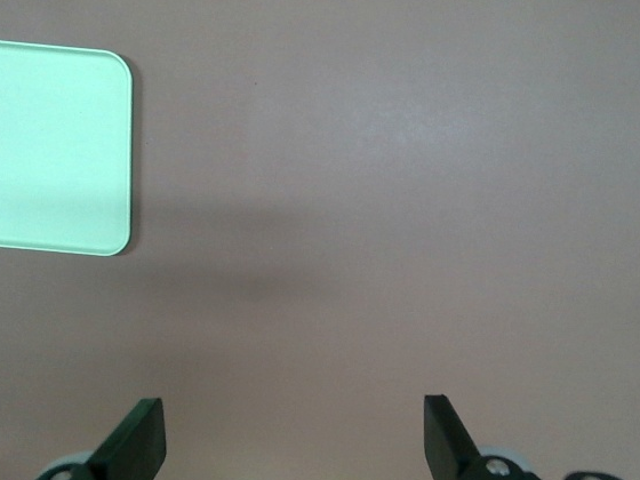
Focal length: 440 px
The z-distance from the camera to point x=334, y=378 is 639 mm.
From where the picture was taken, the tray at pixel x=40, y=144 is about 582 mm away.
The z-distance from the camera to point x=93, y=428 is 663 mm.
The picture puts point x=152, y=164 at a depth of 587 mm.
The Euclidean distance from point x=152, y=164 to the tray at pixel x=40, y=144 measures 149 mm.
